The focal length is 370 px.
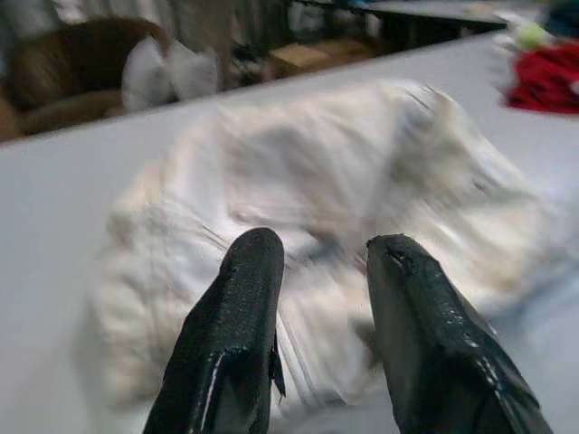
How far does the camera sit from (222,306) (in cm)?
6.6

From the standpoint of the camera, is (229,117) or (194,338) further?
(229,117)

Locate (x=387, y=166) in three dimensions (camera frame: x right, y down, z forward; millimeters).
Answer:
(70, -38, 276)

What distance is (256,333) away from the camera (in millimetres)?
62

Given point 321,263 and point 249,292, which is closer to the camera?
point 249,292

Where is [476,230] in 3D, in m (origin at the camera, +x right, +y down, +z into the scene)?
(0.123, 0.008, 0.248)

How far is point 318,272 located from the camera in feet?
0.86

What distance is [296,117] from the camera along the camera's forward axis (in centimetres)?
27.5

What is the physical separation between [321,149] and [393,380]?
211 millimetres

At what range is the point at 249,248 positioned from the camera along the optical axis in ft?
0.27

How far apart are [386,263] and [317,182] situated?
0.643 ft

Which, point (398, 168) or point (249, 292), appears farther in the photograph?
point (398, 168)

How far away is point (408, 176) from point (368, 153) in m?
0.04

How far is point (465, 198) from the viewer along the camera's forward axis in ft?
0.87

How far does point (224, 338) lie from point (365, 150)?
23.1cm

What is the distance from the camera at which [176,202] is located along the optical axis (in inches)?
9.10

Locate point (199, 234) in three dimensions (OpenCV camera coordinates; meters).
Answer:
(-0.058, 0.010, 0.230)

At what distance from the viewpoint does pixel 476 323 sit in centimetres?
6.3

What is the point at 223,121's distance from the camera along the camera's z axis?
0.28 metres

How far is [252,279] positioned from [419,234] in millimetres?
211

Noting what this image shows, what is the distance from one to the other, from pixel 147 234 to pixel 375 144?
0.552ft
